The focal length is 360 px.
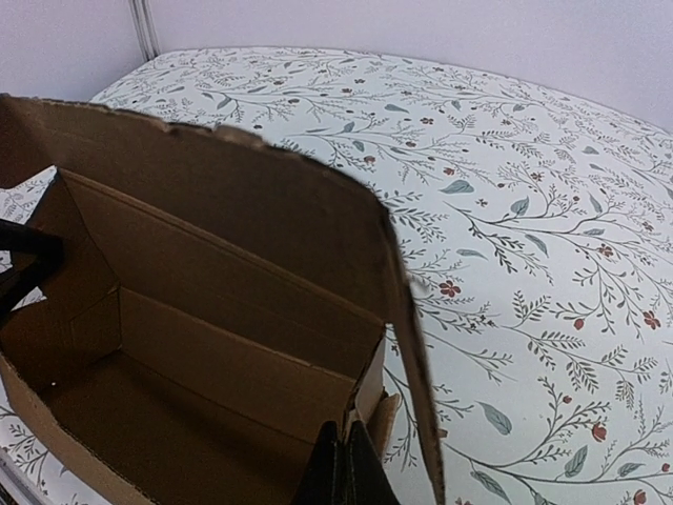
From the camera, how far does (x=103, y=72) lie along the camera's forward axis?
0.58m

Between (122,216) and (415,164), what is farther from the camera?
(415,164)

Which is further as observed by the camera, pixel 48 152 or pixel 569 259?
pixel 569 259

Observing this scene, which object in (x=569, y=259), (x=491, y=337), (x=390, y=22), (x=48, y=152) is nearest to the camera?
(x=48, y=152)

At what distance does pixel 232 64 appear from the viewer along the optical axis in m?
0.55

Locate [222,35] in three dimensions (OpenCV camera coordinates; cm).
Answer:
(-23.8, -44.3, 62.2)

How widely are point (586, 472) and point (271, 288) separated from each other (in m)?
0.21

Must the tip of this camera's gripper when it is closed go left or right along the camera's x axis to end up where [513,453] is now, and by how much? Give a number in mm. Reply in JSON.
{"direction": "right", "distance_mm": 97}

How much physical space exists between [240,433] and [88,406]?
96mm

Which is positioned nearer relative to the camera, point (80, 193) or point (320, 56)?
point (80, 193)

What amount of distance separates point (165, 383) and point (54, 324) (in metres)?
0.08

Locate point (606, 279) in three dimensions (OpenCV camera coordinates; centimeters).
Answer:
(22.0, 2.4, 23.7)

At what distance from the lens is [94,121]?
0.10m

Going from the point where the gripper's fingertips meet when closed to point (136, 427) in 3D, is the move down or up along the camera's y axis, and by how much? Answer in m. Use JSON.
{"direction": "down", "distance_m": 0.048}

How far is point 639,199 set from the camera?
304 millimetres

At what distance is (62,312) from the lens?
157 mm

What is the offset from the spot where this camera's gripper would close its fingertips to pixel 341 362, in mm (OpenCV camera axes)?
(0, -5, 54)

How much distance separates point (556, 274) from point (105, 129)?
0.963 feet

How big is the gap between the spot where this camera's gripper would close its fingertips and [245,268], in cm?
6.7

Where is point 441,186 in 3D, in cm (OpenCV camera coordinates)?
(9.3, -5.7, 31.2)

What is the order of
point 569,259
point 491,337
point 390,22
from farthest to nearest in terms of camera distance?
point 390,22 → point 569,259 → point 491,337

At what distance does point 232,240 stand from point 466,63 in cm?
57.3

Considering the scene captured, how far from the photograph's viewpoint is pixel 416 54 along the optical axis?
0.55 meters

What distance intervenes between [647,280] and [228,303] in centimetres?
33.0

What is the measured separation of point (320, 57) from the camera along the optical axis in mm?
555

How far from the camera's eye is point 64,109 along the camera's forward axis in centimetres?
10.0

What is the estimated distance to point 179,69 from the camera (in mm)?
569
